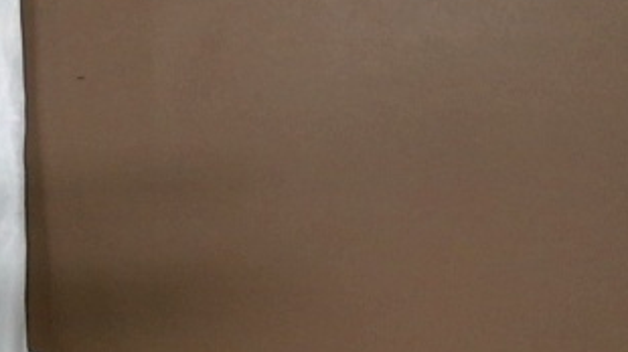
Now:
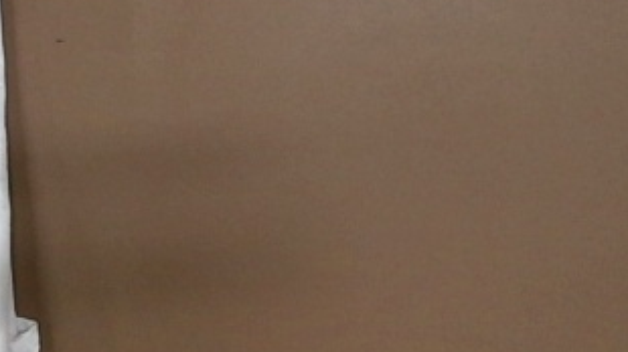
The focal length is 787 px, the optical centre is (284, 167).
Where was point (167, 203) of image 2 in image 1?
[183, 240]
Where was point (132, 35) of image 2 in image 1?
[153, 73]
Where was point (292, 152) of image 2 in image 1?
[309, 191]
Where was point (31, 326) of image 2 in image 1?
out of view
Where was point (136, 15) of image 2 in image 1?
[157, 53]
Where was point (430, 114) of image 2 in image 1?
[445, 155]
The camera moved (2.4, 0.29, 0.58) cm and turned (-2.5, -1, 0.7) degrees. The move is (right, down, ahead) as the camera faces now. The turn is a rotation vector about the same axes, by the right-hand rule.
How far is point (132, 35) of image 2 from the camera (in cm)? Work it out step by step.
Same point in image 1: (153, 73)
Lens distortion: small
Corrected for the turn = (153, 73) rotated by (2.5, 1, -0.7) degrees = (165, 40)
Disparity in x = 165 − 132 = 33 px
Pixels from centre = 165 − 284 = -119 px
Depth = (focal length × move right − pixels from centre × move ahead) ÷ disparity = (787 × 2.4 − (-119) × 0.58) ÷ 33 = (1888.8 − (-69.02)) ÷ 33 = 1957.82 ÷ 33 = 59.3 cm
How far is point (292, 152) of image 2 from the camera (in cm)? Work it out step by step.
Same point in image 1: (309, 191)
Lens distortion: small
Corrected for the turn = (309, 191) rotated by (2.5, 1, -0.7) degrees = (323, 156)
Disparity in x = 323 − 292 = 31 px
Pixels from centre = 323 − 284 = 39 px
Depth = (focal length × move right − pixels from centre × move ahead) ÷ disparity = (787 × 2.4 − 39 × 0.58) ÷ 31 = (1888.8 − 22.62) ÷ 31 = 1866.18 ÷ 31 = 60.2 cm
